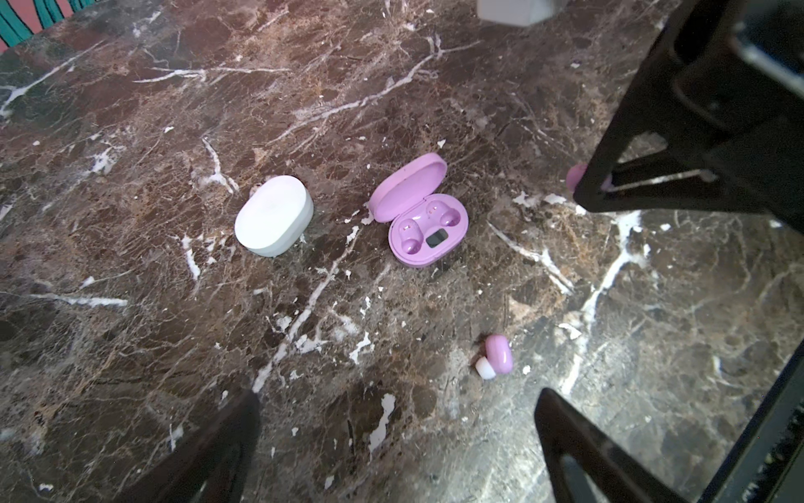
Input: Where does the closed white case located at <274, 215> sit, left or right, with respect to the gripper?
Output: Left
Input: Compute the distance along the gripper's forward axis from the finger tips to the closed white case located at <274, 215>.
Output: About 130 millimetres
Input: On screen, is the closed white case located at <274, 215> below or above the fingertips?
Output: Above
